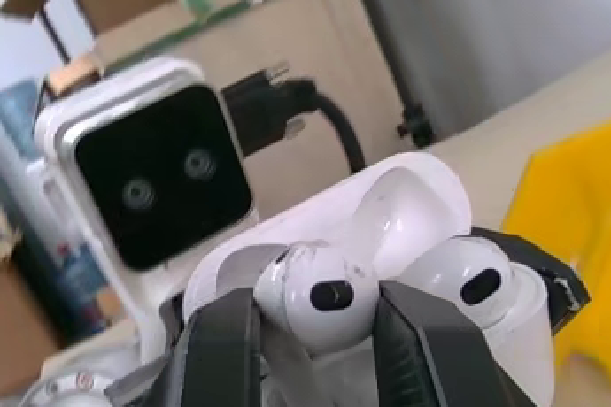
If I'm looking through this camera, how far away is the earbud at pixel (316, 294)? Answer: 9 cm
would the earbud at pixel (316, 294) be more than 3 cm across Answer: no
